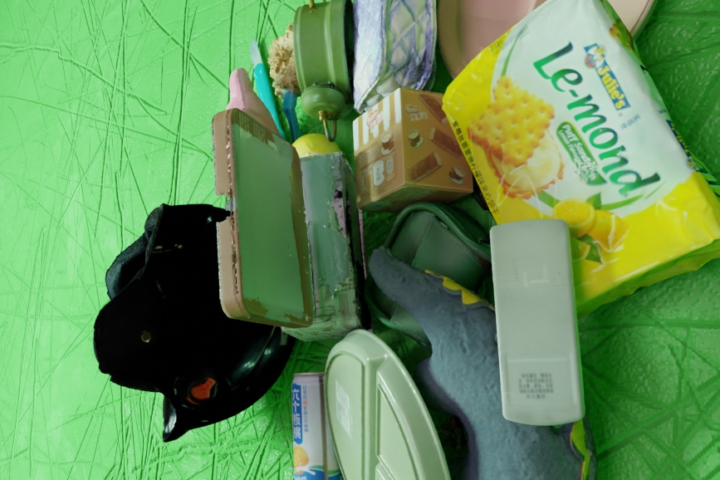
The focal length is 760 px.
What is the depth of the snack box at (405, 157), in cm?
73.3
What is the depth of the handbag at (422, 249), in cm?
71.6
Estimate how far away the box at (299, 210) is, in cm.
71.8
